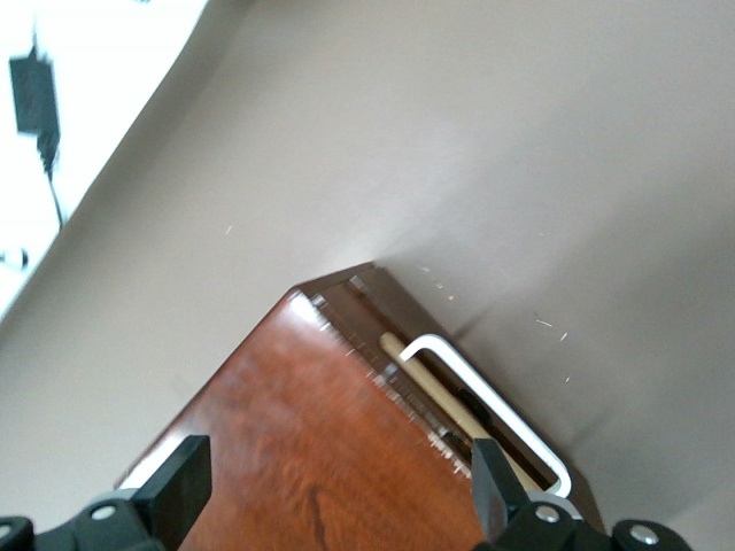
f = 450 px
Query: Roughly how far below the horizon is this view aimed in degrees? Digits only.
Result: 73
